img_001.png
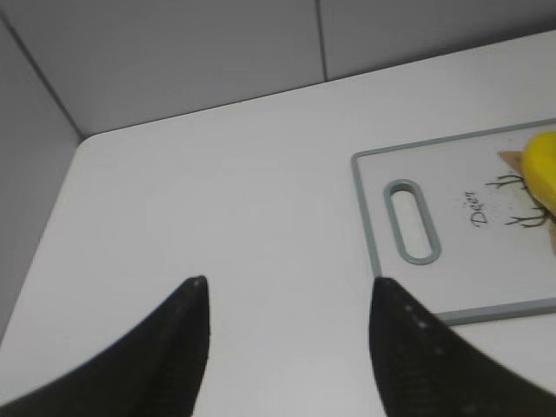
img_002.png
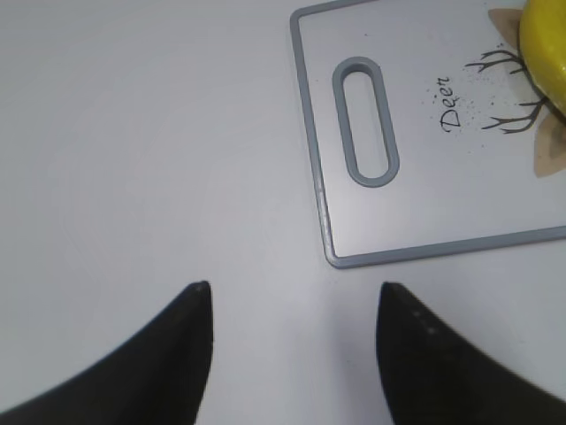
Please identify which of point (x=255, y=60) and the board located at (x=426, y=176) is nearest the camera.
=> The board located at (x=426, y=176).
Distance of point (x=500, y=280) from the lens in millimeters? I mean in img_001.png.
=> 385 mm.
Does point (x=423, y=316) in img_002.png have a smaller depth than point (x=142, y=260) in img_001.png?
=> Yes.
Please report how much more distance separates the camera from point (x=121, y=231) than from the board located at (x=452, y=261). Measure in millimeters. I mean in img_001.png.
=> 126 mm.
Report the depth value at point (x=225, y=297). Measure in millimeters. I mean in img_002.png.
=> 345 mm.
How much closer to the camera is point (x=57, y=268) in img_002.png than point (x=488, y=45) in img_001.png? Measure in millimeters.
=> 253 mm.
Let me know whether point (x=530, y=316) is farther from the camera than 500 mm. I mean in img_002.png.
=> No.
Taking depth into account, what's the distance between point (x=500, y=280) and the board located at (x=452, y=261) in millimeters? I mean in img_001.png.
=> 43 mm.
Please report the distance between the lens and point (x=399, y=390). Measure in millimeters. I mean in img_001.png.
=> 95 mm.
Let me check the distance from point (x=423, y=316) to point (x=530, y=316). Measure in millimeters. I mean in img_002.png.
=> 258 mm.
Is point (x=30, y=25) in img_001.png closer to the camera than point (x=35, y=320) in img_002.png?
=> No.
